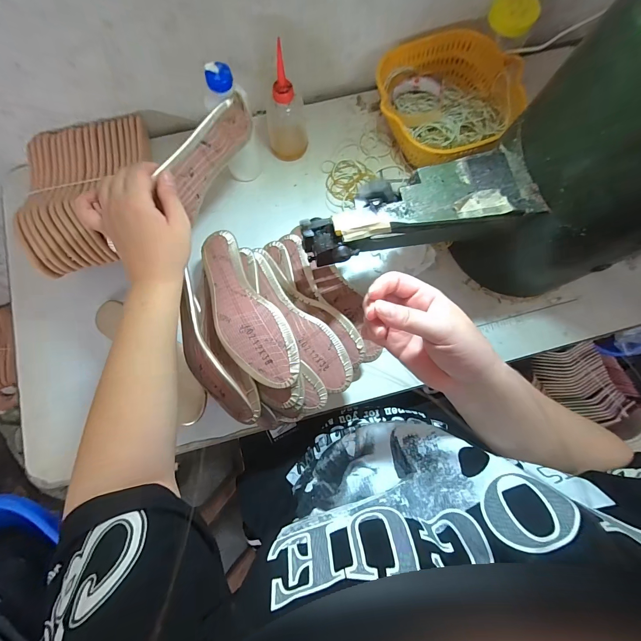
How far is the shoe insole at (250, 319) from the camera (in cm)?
40.7
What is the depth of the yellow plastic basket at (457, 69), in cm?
51.4
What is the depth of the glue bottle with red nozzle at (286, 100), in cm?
47.8
